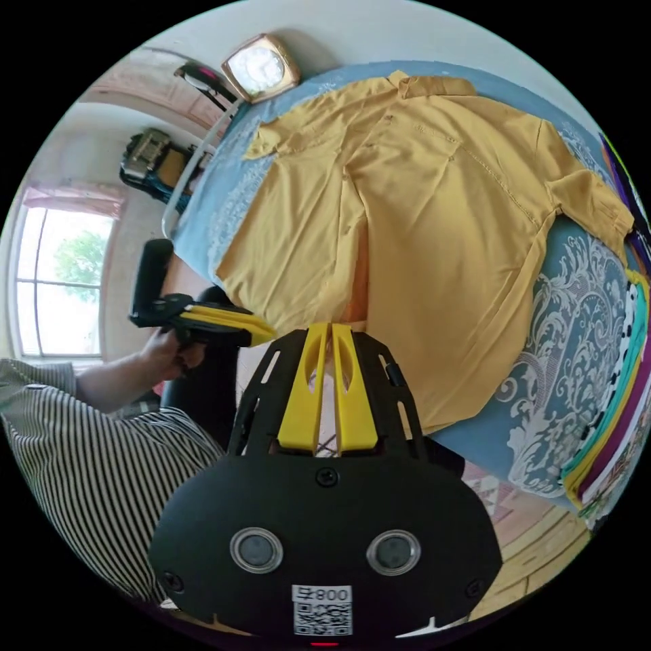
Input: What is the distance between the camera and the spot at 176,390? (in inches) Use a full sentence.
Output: The spot at 176,390 is at a depth of 14 in.
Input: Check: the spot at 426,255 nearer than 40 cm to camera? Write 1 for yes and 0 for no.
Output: 1
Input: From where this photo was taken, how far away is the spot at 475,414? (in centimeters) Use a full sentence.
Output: From the lens, the spot at 475,414 is about 17 cm away.
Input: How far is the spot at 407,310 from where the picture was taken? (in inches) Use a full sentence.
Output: The camera sees the spot at 407,310 at a depth of 9 in.
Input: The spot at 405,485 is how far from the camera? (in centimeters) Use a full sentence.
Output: The spot at 405,485 lies at roughly 4 cm from the camera.
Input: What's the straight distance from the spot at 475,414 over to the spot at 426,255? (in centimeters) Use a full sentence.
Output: The straight-line distance between the spot at 475,414 and the spot at 426,255 is 21 cm.
